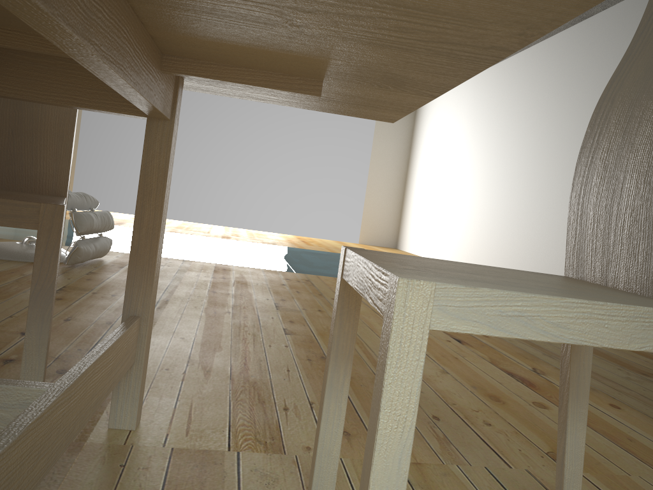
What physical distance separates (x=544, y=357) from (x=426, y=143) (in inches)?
259

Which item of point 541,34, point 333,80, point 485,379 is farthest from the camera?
point 485,379

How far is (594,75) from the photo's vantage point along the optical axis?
4720 millimetres

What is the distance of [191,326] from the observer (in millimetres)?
2091

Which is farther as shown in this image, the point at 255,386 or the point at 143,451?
the point at 255,386

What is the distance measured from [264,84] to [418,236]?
7701mm

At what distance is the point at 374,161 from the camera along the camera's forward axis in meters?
9.39

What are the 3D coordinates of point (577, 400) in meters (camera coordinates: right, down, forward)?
(0.43, 0.30, 0.97)

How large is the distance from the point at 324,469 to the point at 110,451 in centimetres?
41

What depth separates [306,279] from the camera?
387 cm

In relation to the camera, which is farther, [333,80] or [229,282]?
[229,282]

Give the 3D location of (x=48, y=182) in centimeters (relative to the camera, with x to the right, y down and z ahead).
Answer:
(-67, -11, 137)

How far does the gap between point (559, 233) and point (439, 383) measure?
3.57 m

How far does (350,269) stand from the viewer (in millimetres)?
864

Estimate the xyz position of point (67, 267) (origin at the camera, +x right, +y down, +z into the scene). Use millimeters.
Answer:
(-1389, 209, 3037)

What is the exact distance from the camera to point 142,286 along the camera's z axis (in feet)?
3.70

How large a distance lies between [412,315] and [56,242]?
0.74 metres

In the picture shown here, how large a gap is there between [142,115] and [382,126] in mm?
8482

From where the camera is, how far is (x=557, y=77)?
17.3ft

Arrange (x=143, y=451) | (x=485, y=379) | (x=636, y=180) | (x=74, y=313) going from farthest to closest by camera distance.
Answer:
(x=74, y=313), (x=485, y=379), (x=143, y=451), (x=636, y=180)

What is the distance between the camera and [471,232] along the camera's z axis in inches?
263

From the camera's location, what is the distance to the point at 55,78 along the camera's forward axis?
1099 mm

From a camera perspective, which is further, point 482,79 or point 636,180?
point 482,79
